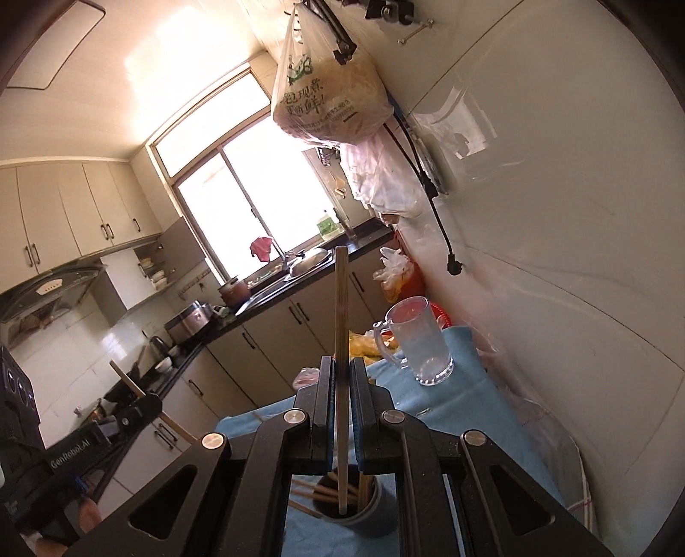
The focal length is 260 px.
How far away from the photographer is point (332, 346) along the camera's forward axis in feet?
5.348

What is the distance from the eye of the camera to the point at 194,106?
63.01 inches

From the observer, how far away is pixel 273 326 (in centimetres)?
158.7

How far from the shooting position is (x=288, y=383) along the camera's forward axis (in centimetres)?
173.5

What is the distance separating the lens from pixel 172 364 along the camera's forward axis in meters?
1.459

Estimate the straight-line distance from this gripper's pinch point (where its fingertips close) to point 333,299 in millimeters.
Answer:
1396

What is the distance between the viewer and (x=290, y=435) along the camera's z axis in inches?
2.83

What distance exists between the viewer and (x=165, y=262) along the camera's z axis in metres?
1.973

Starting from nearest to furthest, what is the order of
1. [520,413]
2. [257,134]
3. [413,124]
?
[413,124] < [520,413] < [257,134]

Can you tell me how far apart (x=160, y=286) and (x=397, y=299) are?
1849 millimetres

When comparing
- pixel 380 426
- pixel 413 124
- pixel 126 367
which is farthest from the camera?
pixel 126 367

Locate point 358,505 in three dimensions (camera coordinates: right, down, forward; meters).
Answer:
(0.024, 0.240, 0.231)

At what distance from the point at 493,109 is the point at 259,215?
1.987m

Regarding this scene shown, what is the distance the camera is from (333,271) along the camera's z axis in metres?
1.475

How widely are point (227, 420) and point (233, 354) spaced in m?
1.052

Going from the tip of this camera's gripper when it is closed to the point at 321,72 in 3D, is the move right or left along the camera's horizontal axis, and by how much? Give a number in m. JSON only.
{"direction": "left", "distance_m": 0.030}

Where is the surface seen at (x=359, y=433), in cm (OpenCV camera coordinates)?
(0.7, 4.3, 7.5)

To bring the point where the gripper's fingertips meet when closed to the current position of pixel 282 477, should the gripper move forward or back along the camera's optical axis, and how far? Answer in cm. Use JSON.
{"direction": "back", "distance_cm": 6.8}

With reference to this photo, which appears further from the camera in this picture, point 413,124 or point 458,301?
point 458,301

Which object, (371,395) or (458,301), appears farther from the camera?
(458,301)

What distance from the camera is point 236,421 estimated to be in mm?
646

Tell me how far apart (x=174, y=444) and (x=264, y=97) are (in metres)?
2.483

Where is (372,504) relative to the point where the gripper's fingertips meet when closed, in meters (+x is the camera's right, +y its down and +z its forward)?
(0.035, 0.180, 0.080)

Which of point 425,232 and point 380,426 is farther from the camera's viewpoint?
point 425,232

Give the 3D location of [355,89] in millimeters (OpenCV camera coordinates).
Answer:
(31, -362, 354)

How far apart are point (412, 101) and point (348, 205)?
1.503m

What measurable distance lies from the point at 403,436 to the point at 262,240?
1871mm
